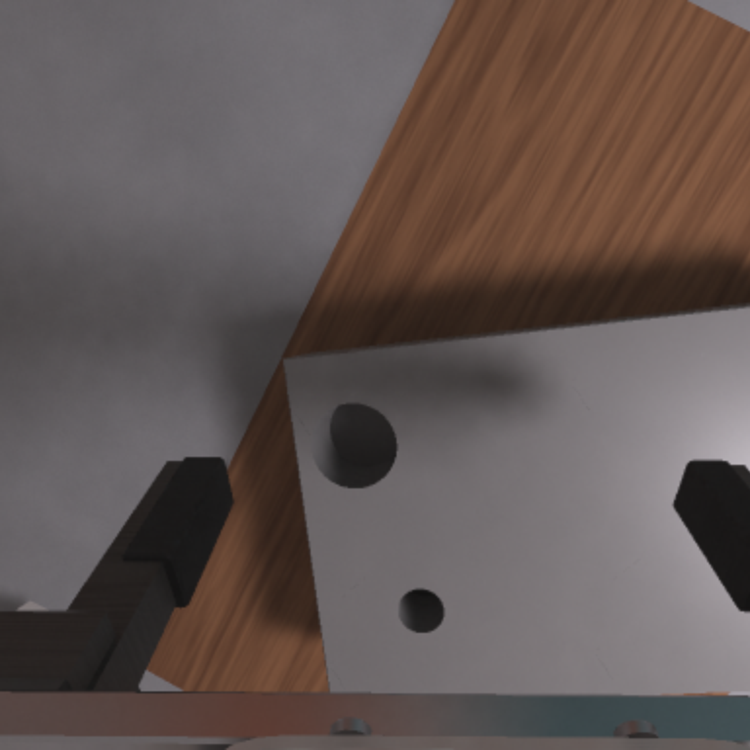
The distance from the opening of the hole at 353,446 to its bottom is 2.6 centimetres.
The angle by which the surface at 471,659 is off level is 0 deg.
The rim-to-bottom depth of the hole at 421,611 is 2.3 centimetres.
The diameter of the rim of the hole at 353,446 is 2.8 centimetres.
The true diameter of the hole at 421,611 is 1.6 centimetres.
